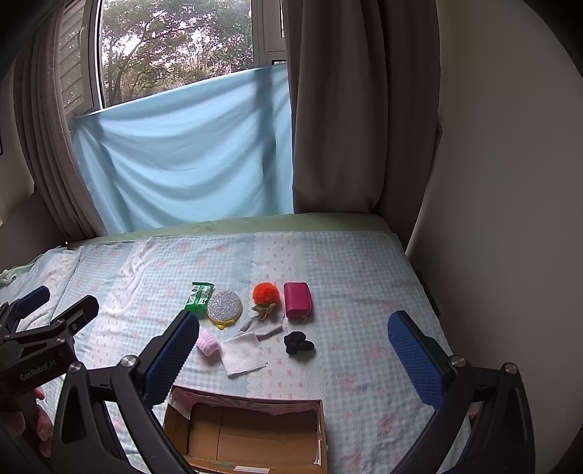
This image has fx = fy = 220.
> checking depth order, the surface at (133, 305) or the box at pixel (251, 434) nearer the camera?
Closer: the box at pixel (251, 434)
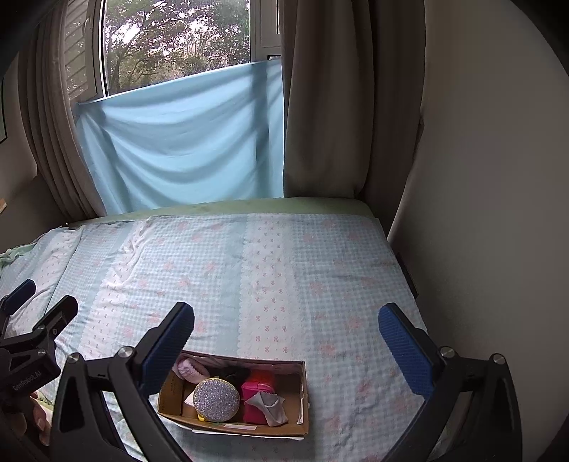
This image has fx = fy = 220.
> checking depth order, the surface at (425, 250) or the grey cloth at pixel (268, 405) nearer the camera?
Closer: the grey cloth at pixel (268, 405)
